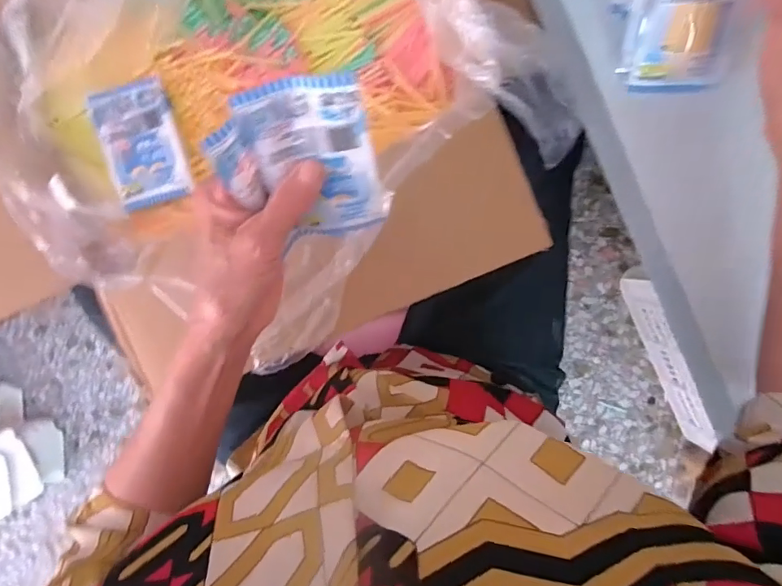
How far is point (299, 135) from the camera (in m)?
0.25
